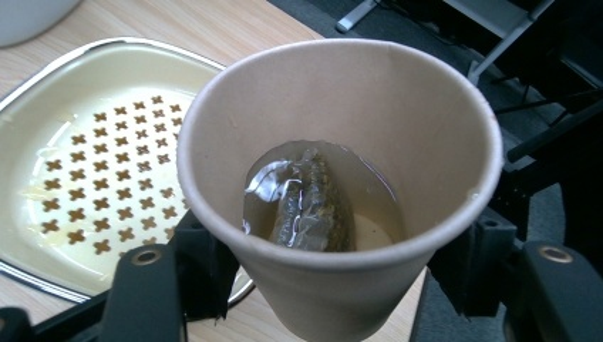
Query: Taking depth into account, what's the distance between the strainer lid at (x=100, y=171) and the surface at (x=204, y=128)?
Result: Estimated: 121 millimetres.
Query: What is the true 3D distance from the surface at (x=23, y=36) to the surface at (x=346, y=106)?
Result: Roughly 359 millimetres in a straight line.
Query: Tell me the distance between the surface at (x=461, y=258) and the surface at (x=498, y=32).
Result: About 2038 millimetres apart.
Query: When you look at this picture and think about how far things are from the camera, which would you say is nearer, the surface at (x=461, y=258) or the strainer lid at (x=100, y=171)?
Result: The surface at (x=461, y=258), it seems.
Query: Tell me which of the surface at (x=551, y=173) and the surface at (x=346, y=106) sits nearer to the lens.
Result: That would be the surface at (x=346, y=106).
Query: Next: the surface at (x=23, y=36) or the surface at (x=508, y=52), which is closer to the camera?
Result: The surface at (x=23, y=36).
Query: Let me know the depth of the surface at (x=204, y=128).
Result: Somewhere near 76 millimetres.
